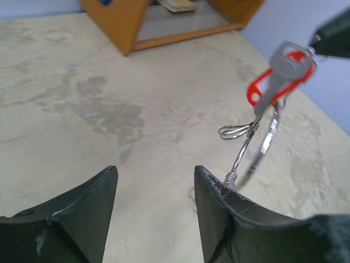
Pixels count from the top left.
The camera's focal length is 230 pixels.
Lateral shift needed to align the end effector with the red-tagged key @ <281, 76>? Centering the tool tip on the red-tagged key @ <281, 76> calls for a sideways translation of 3in right.
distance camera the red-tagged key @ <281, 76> The depth of the red-tagged key @ <281, 76> is 6in.
